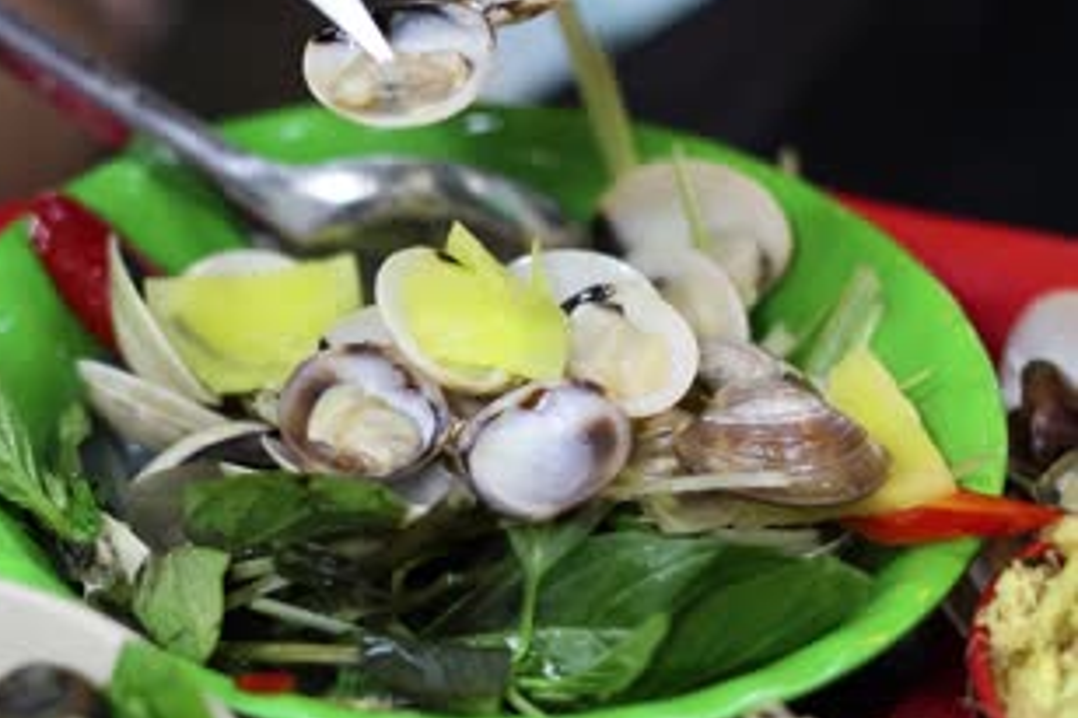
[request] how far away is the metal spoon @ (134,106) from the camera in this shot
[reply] 31.0 inches
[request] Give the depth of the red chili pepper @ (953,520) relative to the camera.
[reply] 26.1 inches
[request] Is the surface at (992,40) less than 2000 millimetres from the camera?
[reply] yes
